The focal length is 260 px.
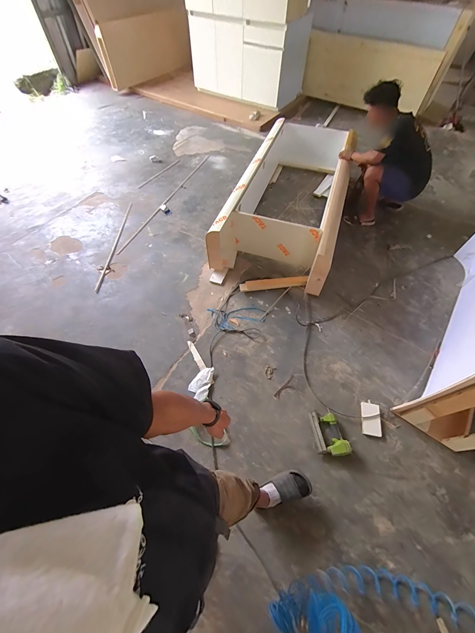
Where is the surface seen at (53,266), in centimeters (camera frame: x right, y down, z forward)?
(-138.5, -37.8, 194.8)

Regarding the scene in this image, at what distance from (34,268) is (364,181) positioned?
2592 millimetres

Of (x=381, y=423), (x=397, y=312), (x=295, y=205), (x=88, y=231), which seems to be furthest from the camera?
(x=295, y=205)

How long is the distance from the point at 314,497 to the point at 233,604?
1.690 feet

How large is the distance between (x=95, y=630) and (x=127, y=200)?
2.699m

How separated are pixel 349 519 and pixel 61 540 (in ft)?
4.662

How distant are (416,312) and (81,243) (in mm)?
2532

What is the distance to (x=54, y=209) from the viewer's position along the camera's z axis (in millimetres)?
2276

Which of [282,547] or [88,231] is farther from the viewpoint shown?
[88,231]

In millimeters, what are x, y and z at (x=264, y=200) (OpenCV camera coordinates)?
(254, -1109, 2471)

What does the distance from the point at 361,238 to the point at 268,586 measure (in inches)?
92.21

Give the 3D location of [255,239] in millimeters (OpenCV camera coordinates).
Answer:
(135, -571, 1920)

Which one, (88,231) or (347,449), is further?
(88,231)

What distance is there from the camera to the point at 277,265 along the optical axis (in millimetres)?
2004

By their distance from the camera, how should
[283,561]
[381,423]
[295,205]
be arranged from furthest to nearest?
[295,205]
[381,423]
[283,561]

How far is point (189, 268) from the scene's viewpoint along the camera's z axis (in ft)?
6.479

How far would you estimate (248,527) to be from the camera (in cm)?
114.3

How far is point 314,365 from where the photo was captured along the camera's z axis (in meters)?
1.558

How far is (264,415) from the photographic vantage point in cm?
139.8

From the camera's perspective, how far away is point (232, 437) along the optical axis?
135.0cm

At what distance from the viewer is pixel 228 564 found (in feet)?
3.624

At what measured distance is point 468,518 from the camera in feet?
3.808

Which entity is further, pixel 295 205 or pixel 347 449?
pixel 295 205
